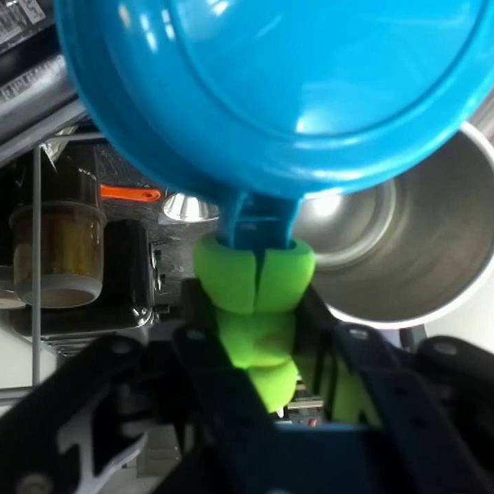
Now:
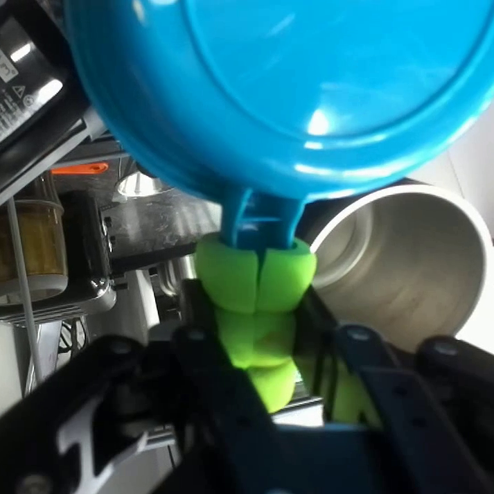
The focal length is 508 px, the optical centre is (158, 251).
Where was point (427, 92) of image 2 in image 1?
moved
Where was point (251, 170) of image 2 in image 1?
moved
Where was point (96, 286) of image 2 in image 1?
[138, 314]
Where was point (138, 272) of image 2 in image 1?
hidden
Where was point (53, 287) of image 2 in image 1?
[86, 289]
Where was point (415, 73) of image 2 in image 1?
moved
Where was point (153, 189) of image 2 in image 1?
[199, 216]
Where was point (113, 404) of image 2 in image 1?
on the gripper
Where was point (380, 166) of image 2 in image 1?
moved
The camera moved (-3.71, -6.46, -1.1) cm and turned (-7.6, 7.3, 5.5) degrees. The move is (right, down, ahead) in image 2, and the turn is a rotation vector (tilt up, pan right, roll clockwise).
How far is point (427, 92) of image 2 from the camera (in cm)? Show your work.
Match in image 1: it moved, so can't triangulate
Depth ≈ 11.6 cm
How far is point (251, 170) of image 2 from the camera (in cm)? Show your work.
Match in image 1: it moved, so can't triangulate
Depth ≈ 11.7 cm
